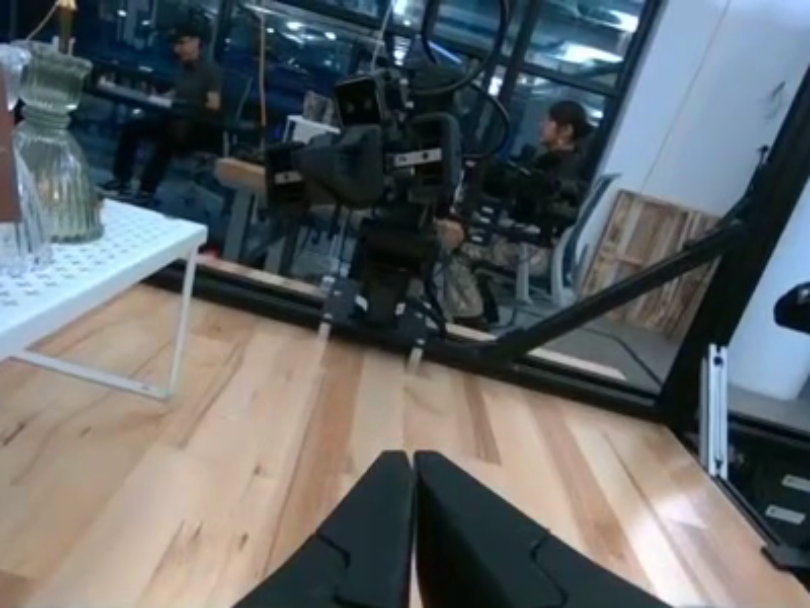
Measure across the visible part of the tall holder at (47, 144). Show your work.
Actual size ≈ 10.2 cm
Edge pixels: (48, 45), (62, 241)
Apparent size = √((62 - 48)² + (241 - 45)²) = 196 px
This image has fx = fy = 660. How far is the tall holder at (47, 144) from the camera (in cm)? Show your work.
Depth = focal length · actual size / apparent size = 660 · 10.2 / 196 = 34.3 cm
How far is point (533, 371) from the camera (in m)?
0.85
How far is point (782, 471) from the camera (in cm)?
83.8
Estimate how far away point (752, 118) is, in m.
4.05
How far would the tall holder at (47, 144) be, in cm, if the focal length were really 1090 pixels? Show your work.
Depth = focal length · actual size / apparent size = 1090 · 10.2 / 196 = 56.7 cm
